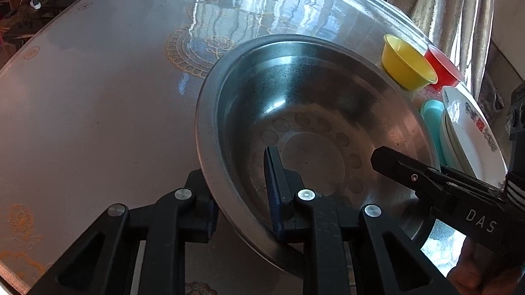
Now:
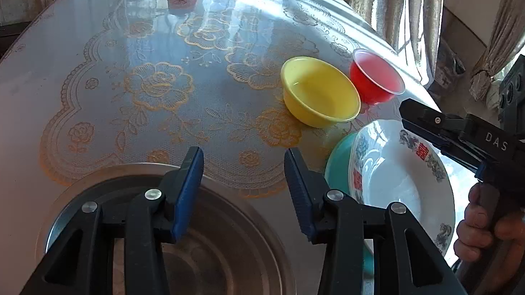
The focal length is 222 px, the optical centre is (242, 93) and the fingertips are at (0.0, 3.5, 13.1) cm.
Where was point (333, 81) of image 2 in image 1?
[416, 59]
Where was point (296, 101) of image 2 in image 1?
[400, 58]
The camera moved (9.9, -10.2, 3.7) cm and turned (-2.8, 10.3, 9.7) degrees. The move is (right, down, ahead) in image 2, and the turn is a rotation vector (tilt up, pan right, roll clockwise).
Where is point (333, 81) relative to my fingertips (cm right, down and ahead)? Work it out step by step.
Same point in image 1: (416, 59)
Lens distortion: too large to triangulate
Depth by eye ≈ 30.5 cm
Right of the camera ≈ 13.3 cm
Down from the camera ≈ -1.7 cm
Offset = (right, down, depth) - fingertips = (13.3, -1.7, 30.5) - (0.0, 3.5, 13.1) = (13.3, -5.2, 17.4) cm
Between the fingers? no
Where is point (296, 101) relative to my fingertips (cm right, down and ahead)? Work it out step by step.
Same point in image 1: (400, 58)
Lens distortion: too large to triangulate
Depth by eye ≈ 24.2 cm
Right of the camera = (x - centre x) · depth / focal length = (296 - 242) · 24.2 / 222 = 5.9 cm
Down from the camera = (y - centre y) · depth / focal length = (101 - 93) · 24.2 / 222 = 0.9 cm
Offset = (right, down, depth) - fingertips = (5.9, 0.9, 24.2) - (0.0, 3.5, 13.1) = (5.9, -2.6, 11.1) cm
Between the fingers? no
